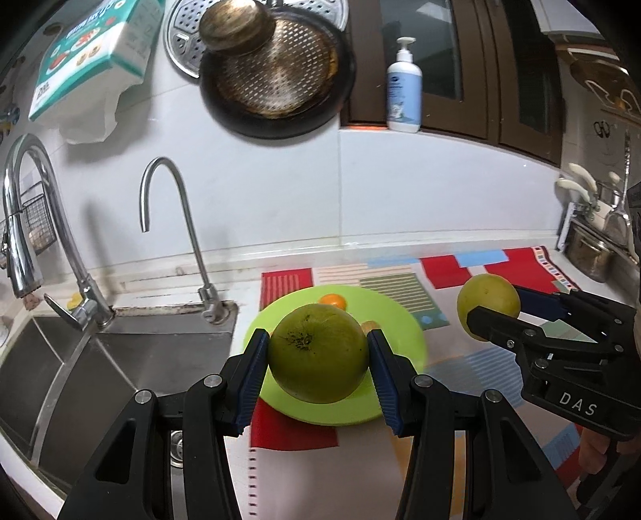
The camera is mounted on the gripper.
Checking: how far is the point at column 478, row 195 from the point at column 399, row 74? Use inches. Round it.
11 in

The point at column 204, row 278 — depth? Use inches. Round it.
13 in

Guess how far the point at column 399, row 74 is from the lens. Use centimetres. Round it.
29 cm

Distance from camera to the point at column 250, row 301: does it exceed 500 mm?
No

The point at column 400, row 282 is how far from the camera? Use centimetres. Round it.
40 cm

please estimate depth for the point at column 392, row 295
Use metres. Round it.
0.38 m

